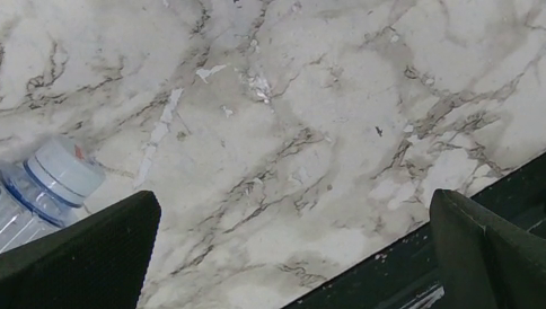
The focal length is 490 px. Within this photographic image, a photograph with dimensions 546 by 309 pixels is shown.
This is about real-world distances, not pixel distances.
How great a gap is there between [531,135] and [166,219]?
312 mm

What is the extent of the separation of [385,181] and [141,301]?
0.605 feet

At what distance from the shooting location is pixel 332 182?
0.34 m

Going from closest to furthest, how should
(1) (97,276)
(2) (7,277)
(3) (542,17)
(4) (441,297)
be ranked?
(2) (7,277) → (1) (97,276) → (3) (542,17) → (4) (441,297)

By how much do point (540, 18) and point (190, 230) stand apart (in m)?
0.32

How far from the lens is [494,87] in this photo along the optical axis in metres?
0.38

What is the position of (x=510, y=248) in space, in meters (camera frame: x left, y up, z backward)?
(-0.046, -0.018, -0.092)

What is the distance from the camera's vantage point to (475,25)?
0.35m

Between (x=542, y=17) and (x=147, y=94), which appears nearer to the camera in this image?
(x=147, y=94)

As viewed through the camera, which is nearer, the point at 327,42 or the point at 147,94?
the point at 147,94

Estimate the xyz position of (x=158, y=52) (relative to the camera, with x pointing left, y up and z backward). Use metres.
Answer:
(0.062, 0.056, -0.273)

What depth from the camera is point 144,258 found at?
144mm

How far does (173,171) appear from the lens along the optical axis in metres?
0.29

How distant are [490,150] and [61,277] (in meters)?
0.37

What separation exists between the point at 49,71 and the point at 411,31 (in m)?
0.23

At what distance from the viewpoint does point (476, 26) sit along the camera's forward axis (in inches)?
13.82

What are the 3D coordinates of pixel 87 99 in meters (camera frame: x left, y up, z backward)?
(0.097, 0.029, -0.267)

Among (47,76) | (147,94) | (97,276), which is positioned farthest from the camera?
(147,94)

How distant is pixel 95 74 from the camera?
26.5 cm

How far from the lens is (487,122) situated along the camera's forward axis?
38.2 centimetres

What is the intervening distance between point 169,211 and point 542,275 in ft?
0.81

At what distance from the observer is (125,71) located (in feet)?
0.89

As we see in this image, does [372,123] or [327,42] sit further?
[372,123]
